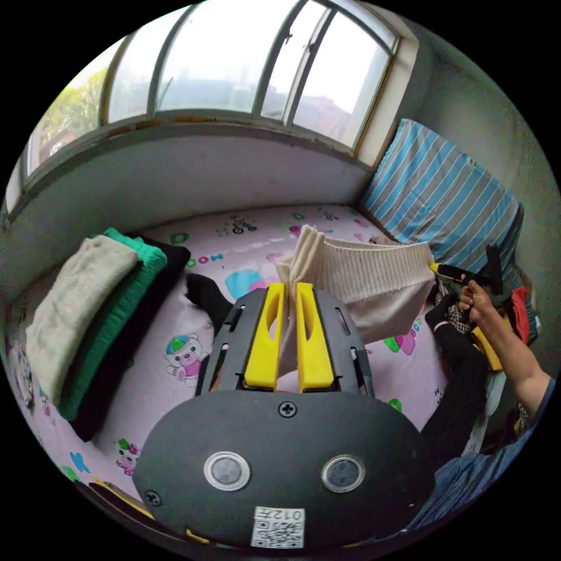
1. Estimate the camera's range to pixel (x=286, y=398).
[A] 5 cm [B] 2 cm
A
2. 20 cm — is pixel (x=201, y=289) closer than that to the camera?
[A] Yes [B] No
B
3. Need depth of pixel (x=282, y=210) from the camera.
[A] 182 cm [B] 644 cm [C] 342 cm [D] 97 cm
D
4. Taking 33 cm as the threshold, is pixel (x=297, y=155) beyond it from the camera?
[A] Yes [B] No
A
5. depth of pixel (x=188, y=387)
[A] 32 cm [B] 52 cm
A
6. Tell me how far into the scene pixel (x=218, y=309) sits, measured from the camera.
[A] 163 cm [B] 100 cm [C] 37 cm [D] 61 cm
C
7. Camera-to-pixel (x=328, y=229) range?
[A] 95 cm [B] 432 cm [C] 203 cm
A
